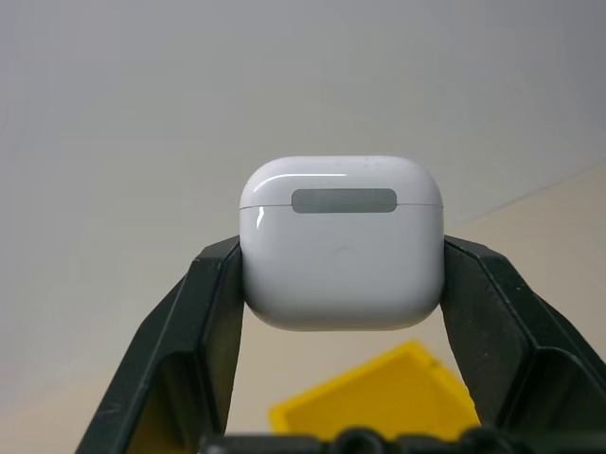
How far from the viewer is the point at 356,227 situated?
8.8cm

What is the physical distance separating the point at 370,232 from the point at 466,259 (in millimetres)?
22

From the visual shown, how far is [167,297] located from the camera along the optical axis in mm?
68

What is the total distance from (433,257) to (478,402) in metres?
0.03

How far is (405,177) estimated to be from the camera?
88 mm

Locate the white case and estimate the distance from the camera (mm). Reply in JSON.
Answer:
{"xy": [341, 244], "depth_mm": 87}

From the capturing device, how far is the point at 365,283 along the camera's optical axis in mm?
86

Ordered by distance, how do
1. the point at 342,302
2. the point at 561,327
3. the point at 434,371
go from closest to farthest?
1. the point at 561,327
2. the point at 342,302
3. the point at 434,371

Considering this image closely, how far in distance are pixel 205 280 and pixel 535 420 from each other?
6.4 cm

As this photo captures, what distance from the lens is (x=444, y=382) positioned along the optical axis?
0.21 meters

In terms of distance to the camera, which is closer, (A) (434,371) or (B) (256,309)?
(B) (256,309)

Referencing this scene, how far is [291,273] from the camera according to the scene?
8.7 centimetres

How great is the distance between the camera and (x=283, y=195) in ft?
0.29

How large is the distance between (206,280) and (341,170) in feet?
0.13

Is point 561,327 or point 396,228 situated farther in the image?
point 396,228

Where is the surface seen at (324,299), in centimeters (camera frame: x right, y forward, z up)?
(0.5, 8.7, -1.6)

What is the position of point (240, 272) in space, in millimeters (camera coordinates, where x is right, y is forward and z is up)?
(-15, 90, -11)

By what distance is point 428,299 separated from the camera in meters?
0.09
